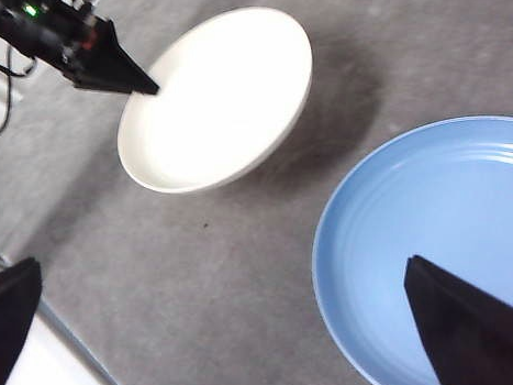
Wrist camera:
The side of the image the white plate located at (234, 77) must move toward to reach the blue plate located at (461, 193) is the right.
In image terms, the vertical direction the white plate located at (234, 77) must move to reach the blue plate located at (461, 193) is down.
